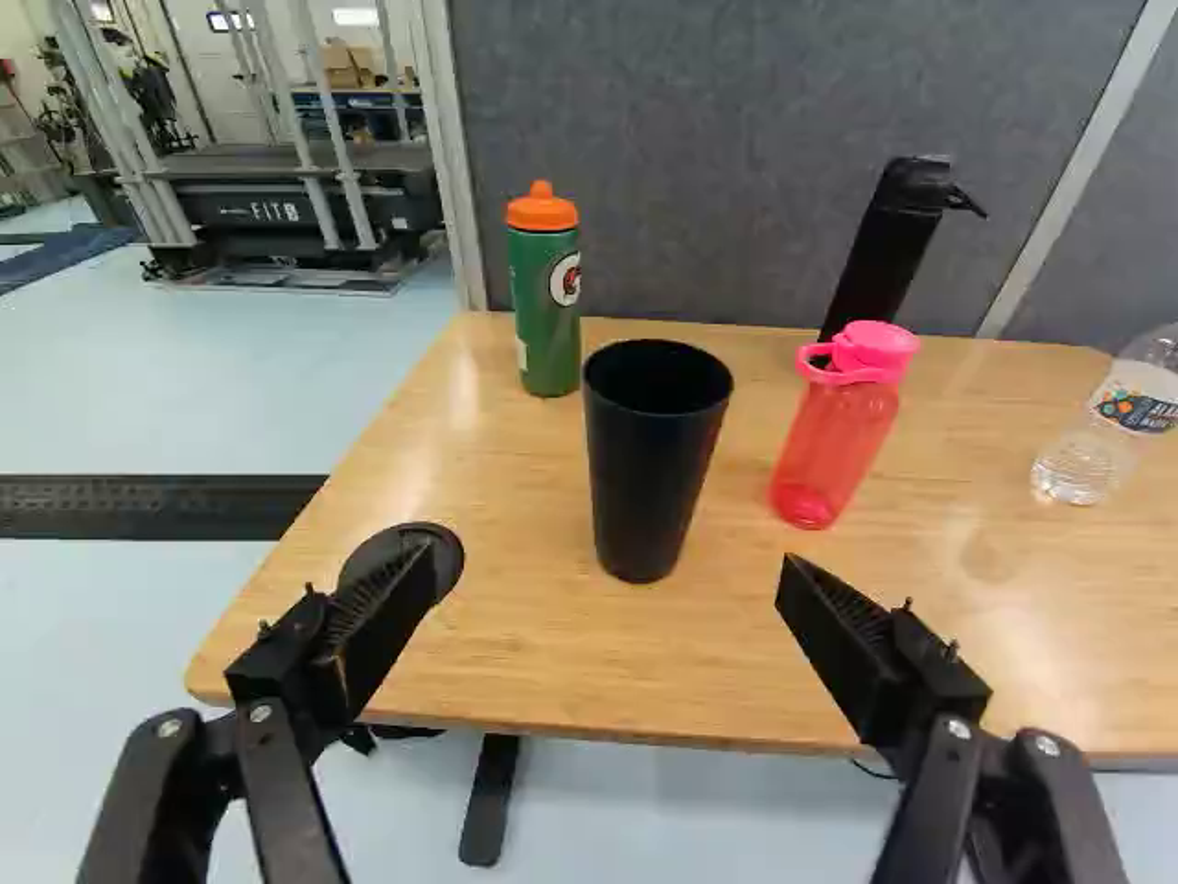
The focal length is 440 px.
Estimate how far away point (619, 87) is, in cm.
55.2
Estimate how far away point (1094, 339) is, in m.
0.712
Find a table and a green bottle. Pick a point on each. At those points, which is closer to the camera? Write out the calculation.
Table: at (499, 645), depth ≈ 30.3 cm
Green bottle: at (547, 332), depth ≈ 47.7 cm
Compare the depths: 30.3 < 47.7
Closer to the camera: table
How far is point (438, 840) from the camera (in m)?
0.751
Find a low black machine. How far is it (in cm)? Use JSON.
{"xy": [278, 249], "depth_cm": 246.4}
